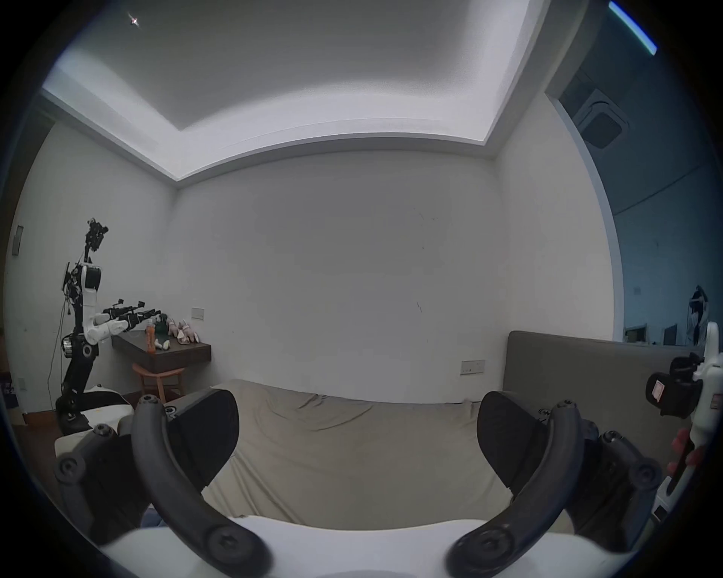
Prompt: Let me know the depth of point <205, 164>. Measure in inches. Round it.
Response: Close to 64in.

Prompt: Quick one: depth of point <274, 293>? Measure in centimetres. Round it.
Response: Estimated at 146cm.

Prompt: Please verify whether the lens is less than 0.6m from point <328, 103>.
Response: no

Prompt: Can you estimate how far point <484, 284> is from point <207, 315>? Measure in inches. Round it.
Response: 86in

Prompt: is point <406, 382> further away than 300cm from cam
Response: no

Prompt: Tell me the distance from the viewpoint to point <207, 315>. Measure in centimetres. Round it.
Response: It's roughly 152cm from the lens.

